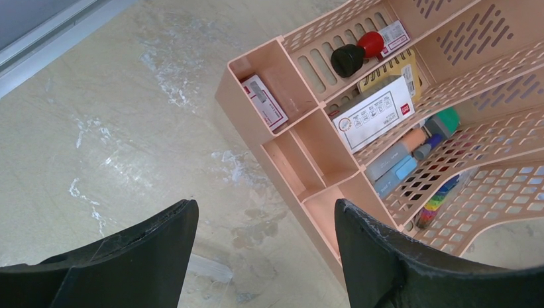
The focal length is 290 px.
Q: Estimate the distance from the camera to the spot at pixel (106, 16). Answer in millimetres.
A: 327 mm.
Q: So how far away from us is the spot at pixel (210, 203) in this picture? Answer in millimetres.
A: 331 mm.
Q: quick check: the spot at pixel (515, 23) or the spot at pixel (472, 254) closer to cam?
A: The spot at pixel (515, 23).
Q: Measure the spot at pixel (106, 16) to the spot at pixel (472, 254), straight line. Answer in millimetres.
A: 618 mm.
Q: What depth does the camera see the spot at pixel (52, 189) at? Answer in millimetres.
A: 285 mm.
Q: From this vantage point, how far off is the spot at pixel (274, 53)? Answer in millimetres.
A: 305 mm.
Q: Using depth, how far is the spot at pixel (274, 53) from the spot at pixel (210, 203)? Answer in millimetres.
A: 183 mm.
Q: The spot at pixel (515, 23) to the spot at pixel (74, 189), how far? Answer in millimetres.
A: 525 mm.
